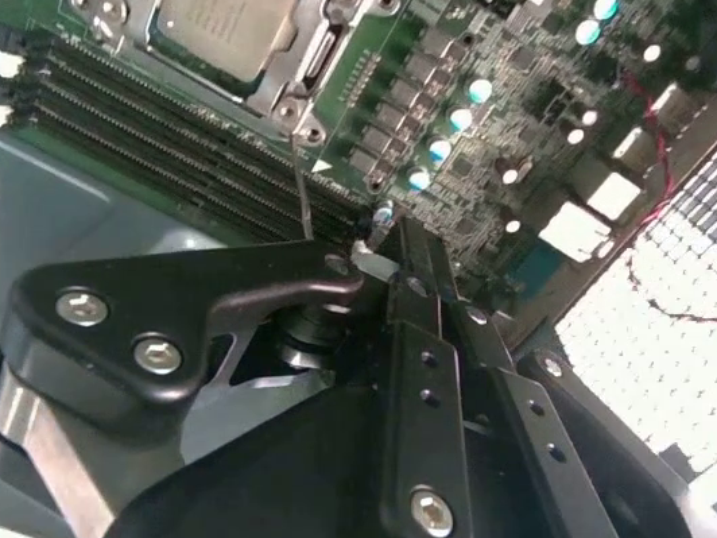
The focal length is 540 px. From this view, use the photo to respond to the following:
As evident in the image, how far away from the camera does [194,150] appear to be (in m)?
0.222

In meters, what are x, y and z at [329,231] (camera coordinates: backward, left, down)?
(-0.237, 0.013, -0.017)

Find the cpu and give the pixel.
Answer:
(224, 8)

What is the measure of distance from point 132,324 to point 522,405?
63 millimetres

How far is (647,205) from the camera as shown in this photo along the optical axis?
0.193m

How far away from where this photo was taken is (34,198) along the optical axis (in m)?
0.206

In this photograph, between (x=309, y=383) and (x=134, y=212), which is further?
(x=134, y=212)

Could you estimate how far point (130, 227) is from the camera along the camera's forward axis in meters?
0.221

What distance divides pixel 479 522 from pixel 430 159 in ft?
0.553

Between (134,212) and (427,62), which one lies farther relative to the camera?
(134,212)

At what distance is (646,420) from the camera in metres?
0.150

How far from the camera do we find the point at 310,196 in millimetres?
230

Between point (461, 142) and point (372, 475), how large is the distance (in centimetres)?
17.3

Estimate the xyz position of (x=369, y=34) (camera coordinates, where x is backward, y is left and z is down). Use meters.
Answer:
(-0.199, -0.004, -0.087)

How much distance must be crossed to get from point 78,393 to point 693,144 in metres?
0.203

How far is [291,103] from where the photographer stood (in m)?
0.206

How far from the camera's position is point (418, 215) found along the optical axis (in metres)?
0.233

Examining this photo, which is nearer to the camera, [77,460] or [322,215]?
[77,460]
